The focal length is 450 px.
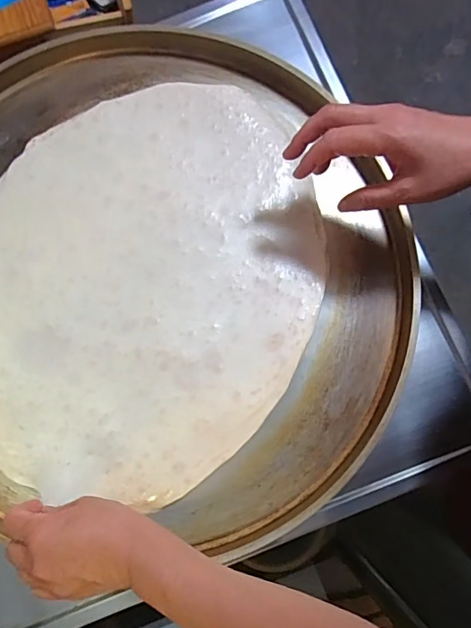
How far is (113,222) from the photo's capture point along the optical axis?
1.588 ft

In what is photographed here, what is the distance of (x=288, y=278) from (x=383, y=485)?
9.87 inches

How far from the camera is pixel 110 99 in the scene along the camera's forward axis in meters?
0.52

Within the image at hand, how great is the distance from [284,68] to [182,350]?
0.34 meters

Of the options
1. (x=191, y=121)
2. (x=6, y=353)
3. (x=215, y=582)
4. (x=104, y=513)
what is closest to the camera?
(x=215, y=582)

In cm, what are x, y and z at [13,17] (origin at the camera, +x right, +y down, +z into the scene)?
(-46.0, -60.4, 90.8)

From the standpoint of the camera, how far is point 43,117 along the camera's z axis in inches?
20.63

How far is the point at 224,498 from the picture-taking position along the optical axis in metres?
0.46

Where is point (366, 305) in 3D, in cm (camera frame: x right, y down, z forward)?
(14.0, -0.7, 50.5)

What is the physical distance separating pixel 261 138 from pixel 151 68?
0.554ft

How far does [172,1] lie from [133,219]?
1.54m

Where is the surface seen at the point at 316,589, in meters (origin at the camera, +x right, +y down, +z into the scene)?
(0.177, 0.619, 0.993)

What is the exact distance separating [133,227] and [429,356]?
0.37 metres

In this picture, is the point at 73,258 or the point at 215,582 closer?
the point at 215,582

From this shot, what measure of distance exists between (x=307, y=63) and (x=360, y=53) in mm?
1138

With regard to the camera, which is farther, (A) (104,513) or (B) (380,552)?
(B) (380,552)

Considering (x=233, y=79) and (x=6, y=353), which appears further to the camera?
(x=233, y=79)

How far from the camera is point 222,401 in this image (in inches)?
17.99

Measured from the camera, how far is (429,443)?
51.7cm

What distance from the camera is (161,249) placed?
1.592 feet

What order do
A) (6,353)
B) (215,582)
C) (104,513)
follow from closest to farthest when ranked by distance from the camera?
(215,582) → (104,513) → (6,353)

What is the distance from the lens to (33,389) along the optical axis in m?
0.45

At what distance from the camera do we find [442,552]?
111.0 centimetres
